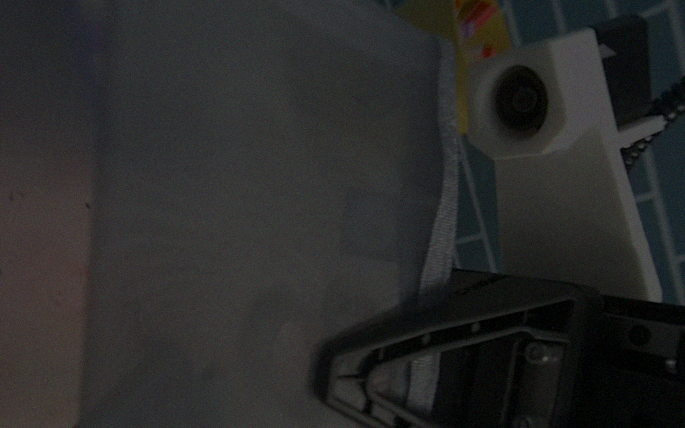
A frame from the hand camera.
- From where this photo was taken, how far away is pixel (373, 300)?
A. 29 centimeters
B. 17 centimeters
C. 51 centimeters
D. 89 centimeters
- B
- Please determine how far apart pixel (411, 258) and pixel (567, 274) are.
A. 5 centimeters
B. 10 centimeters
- A
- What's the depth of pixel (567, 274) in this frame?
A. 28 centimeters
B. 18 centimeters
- B
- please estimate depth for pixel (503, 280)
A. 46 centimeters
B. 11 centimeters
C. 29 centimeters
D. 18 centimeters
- D
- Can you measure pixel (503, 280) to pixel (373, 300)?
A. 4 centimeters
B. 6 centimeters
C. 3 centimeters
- A
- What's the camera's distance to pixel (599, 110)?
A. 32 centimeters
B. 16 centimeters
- B
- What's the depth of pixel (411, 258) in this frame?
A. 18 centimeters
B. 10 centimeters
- A
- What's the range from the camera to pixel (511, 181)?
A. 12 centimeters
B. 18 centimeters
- B
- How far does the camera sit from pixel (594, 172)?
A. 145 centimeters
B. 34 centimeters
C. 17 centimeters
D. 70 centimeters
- C
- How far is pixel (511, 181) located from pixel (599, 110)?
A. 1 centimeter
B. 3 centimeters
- B
